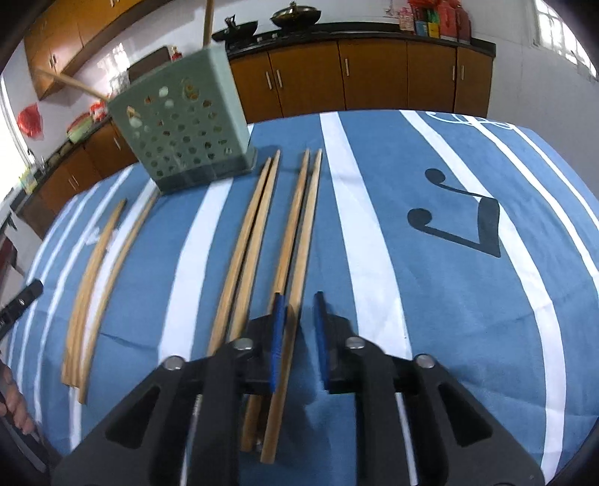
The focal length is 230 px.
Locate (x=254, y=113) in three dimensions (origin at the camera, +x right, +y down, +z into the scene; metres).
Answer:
(-0.259, -0.758, 1.167)

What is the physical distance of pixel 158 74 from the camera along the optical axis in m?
0.131

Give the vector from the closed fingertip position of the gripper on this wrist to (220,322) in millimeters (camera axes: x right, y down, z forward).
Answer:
(-49, 12, 1)

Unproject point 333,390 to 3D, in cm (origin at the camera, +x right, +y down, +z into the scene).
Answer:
(1.1, 4.8, 6.4)

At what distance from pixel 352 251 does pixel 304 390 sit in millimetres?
92

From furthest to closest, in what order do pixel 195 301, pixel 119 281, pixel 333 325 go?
pixel 119 281 > pixel 195 301 > pixel 333 325

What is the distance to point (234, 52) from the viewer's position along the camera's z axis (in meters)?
0.868

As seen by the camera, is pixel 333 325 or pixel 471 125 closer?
pixel 333 325

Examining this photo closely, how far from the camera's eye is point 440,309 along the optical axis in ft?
0.372

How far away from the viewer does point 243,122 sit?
21.4 cm

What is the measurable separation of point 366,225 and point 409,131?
19.0 cm

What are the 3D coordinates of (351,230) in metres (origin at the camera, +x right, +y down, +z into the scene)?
(0.038, -0.010, 0.162)

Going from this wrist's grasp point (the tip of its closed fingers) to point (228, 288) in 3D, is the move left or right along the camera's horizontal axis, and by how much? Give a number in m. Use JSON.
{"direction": "left", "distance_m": 0.047}

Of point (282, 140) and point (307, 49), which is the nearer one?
point (282, 140)

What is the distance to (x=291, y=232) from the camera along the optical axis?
0.165 m

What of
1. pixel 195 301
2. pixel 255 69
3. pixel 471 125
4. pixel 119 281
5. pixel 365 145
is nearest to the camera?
pixel 195 301

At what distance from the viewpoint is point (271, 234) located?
0.173 metres

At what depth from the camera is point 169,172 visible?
22.3 cm

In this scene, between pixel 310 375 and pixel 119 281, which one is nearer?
pixel 310 375

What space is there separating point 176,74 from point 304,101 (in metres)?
1.212

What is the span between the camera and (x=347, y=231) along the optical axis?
0.531ft

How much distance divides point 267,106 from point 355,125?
1.100 meters

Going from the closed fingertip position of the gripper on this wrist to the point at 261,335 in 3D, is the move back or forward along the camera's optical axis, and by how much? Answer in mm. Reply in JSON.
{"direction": "back", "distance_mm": 46}

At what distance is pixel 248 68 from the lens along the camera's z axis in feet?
3.111

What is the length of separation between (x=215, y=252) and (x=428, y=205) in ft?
0.574

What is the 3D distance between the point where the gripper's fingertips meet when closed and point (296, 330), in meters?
0.014

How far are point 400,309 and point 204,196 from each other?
0.208 m
